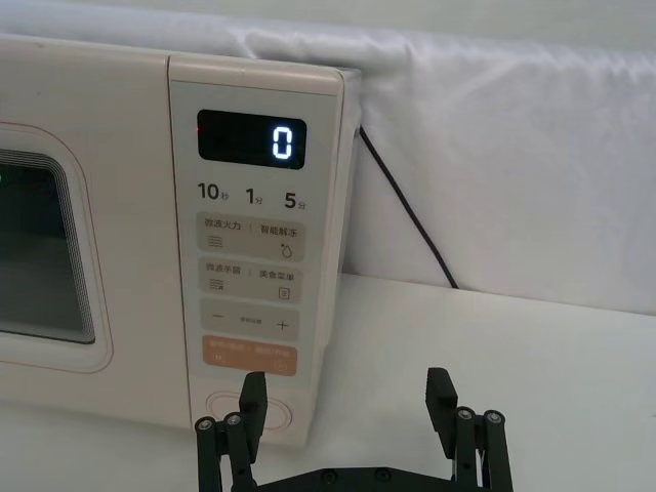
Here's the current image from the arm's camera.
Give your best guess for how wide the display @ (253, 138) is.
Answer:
0.9 inches
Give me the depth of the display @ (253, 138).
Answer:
7.5 inches
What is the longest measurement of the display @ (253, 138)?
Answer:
2.0 inches
